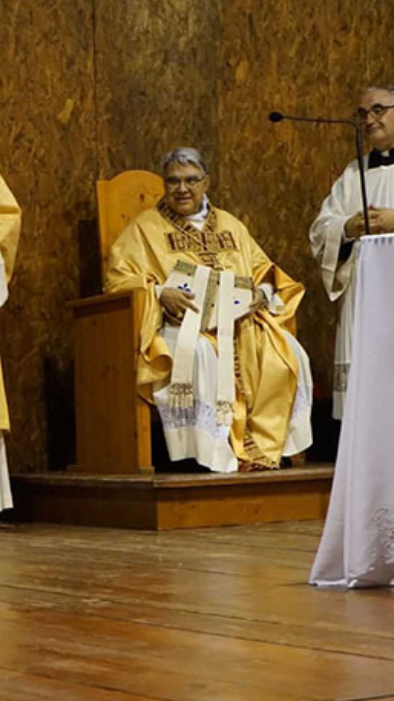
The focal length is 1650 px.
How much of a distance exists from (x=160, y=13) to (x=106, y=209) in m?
1.18

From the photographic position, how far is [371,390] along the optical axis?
13.1 ft

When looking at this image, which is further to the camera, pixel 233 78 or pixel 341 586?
pixel 233 78

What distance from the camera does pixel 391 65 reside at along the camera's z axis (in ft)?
28.5

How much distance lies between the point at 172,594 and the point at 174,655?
108 cm

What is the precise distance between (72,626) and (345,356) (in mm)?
4250

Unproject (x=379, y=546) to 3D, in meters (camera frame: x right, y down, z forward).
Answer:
(0.44, 0.47, 3.97)

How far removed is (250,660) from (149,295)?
4.05 meters

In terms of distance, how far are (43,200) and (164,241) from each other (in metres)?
0.73

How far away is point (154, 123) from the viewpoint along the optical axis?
8.09 meters

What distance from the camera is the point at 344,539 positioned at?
4018 mm

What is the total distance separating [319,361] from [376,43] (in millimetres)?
1703

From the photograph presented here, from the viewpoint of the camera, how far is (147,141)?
8071mm

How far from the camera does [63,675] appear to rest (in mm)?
2829

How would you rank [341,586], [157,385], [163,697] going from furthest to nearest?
[157,385], [341,586], [163,697]

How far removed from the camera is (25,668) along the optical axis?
294 cm

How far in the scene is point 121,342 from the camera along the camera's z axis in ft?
23.0

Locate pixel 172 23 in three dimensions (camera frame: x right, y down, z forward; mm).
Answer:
(-121, -1615, 8160)

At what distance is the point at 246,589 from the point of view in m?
4.14

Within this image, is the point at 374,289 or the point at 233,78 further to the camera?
the point at 233,78

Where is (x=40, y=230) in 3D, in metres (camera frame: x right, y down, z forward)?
(-0.74, -0.56, 7.77)

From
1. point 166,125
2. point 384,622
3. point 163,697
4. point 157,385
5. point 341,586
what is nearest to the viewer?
point 163,697

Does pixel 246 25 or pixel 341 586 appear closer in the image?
pixel 341 586
